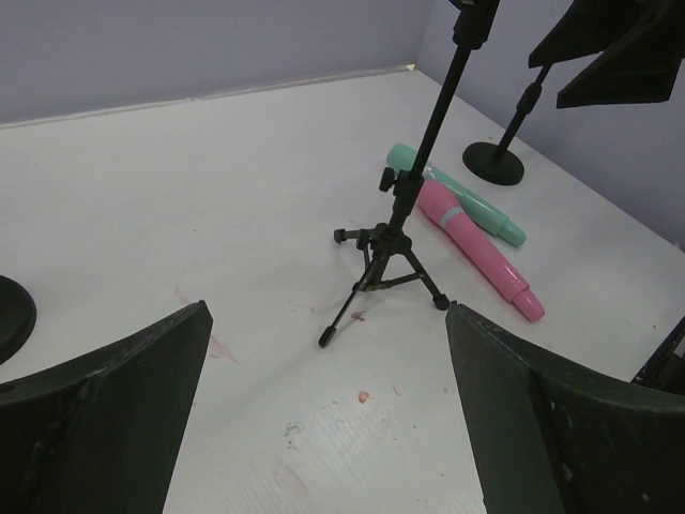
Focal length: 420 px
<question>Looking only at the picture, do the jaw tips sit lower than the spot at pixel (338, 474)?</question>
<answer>No.</answer>
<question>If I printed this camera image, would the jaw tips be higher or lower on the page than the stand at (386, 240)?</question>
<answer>In the camera image, the jaw tips appear lower than the stand at (386, 240).</answer>
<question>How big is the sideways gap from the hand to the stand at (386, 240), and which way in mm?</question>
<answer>Measured sideways from the fingers, the position of the stand at (386, 240) is 47 millimetres to the right.</answer>
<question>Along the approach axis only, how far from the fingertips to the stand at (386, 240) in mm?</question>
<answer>Projected onto the approach axis, the distance from the fingertips to the stand at (386, 240) comes to 197 millimetres.</answer>
